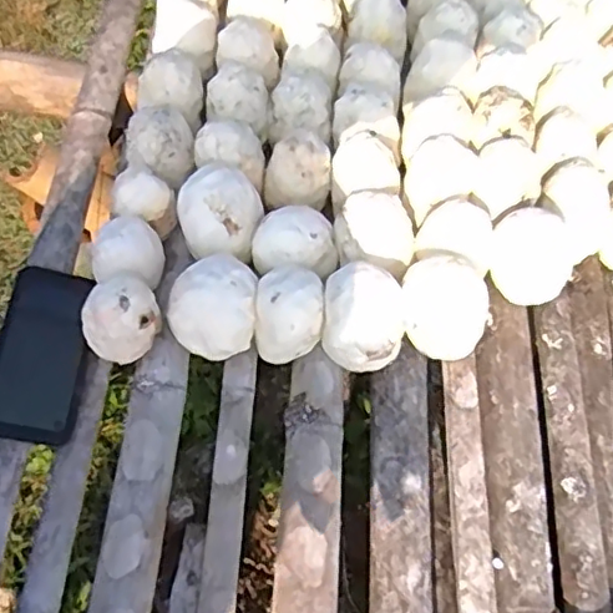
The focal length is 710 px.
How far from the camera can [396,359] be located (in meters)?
0.69

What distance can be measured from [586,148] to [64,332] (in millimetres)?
578

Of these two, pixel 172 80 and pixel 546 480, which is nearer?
pixel 546 480

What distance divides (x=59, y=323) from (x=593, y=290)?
1.809 ft

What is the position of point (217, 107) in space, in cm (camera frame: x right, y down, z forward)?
(-9.6, -21.3, 75.3)

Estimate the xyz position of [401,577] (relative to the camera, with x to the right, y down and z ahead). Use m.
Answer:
(0.077, 0.220, 0.583)

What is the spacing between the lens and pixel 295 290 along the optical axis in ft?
2.08

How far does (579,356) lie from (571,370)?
0.02 meters

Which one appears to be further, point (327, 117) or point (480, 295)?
point (327, 117)

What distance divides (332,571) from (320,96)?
1.549 feet

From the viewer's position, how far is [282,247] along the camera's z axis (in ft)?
2.22

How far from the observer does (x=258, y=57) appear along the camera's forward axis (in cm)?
78.7

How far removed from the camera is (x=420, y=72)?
31.21 inches

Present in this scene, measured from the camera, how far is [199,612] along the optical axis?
57.0 cm

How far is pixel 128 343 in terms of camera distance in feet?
2.08

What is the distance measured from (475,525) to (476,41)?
55.0cm

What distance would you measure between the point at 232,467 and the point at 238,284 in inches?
6.42

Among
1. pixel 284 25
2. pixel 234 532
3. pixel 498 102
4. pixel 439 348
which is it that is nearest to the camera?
pixel 234 532

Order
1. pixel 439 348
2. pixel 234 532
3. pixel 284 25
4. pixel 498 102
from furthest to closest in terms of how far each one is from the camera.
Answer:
pixel 284 25 > pixel 498 102 > pixel 439 348 > pixel 234 532

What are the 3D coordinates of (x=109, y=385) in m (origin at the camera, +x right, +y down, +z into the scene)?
(-0.184, 0.074, 0.655)

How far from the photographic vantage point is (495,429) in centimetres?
66.6

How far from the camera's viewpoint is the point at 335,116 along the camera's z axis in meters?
0.76

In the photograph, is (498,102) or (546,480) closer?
(546,480)
